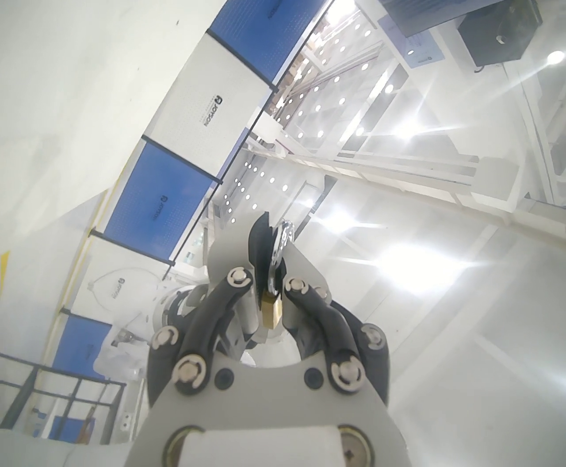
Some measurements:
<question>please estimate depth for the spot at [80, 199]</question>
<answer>382 millimetres</answer>
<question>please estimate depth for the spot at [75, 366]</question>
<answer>3511 millimetres</answer>
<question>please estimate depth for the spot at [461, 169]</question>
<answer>3317 millimetres</answer>
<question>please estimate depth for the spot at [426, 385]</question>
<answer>2856 millimetres</answer>
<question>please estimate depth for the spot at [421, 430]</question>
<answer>2680 millimetres</answer>
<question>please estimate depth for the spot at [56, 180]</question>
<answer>258 millimetres</answer>
